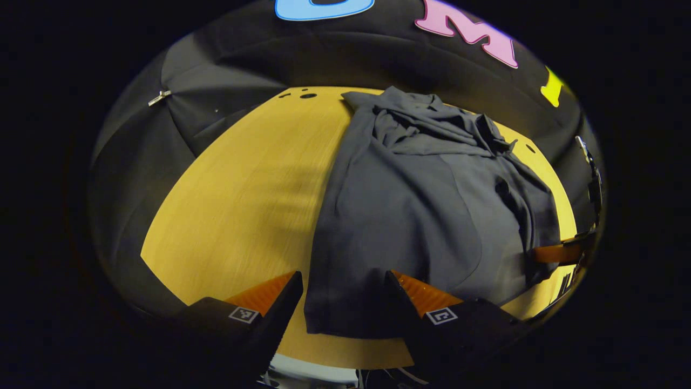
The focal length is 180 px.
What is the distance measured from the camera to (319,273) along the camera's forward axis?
0.151 metres

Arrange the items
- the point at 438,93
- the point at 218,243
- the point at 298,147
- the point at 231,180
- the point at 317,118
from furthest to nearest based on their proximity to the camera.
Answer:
the point at 438,93 → the point at 317,118 → the point at 298,147 → the point at 231,180 → the point at 218,243

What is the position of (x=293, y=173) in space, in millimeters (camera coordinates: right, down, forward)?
(-71, -41, 233)

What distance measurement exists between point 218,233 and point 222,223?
1.5cm

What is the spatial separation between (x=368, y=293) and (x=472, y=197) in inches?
7.84

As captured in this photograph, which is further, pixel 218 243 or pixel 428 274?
pixel 218 243

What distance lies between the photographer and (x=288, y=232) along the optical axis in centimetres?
18.0

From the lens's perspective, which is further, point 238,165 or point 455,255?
point 238,165

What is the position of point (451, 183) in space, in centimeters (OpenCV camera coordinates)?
(15.1, -2.6, 21.1)

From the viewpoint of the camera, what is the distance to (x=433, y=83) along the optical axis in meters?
0.370

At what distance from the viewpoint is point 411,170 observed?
0.721ft

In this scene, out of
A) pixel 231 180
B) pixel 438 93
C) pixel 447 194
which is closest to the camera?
pixel 447 194

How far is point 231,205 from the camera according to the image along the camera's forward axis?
200 millimetres

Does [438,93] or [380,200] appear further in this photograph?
[438,93]

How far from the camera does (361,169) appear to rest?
0.231m

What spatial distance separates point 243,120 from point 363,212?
436 mm

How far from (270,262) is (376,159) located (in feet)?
0.667

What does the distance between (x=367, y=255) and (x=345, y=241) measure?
27 millimetres

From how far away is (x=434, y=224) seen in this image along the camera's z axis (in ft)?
0.574

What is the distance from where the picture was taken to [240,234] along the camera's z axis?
17.6cm

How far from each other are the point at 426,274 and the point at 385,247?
0.055m

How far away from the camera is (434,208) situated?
18.6cm

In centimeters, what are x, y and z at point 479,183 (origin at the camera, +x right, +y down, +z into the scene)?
(21.2, -2.9, 21.3)
